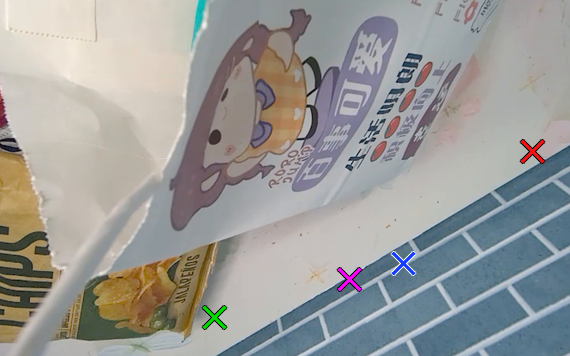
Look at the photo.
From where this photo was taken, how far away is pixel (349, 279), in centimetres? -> Looks like 55.4 centimetres.
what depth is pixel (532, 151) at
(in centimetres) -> About 47.9 centimetres.
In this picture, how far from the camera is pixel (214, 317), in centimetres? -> 51.8 centimetres or so.
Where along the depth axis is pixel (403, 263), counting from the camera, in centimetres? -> 52.9 centimetres or so.
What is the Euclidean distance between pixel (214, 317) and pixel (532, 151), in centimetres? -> approx 44.7 centimetres
